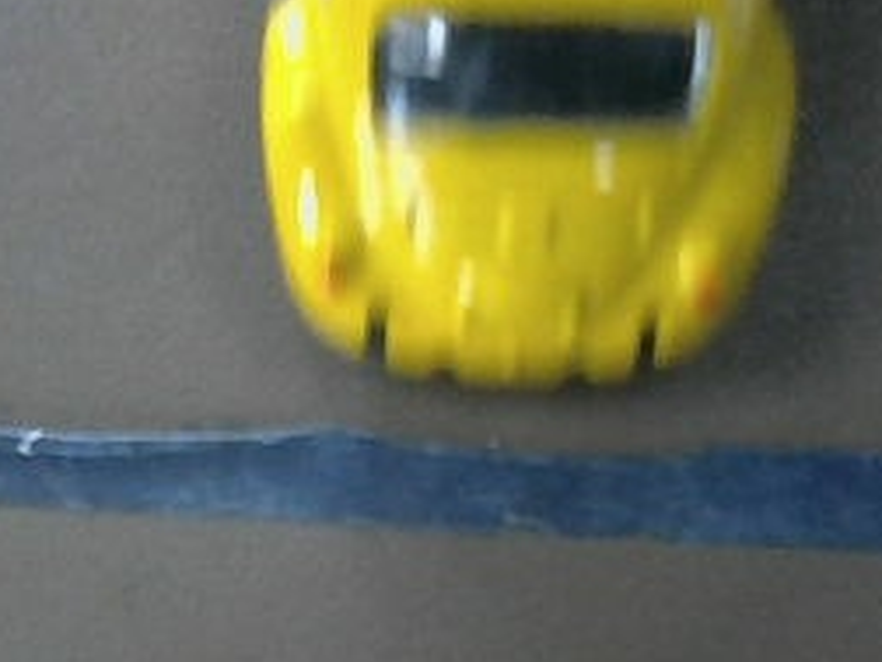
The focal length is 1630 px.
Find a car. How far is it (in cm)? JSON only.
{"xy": [530, 68], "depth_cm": 13.4}
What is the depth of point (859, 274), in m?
0.158
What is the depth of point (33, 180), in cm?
16.1
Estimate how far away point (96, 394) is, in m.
0.158
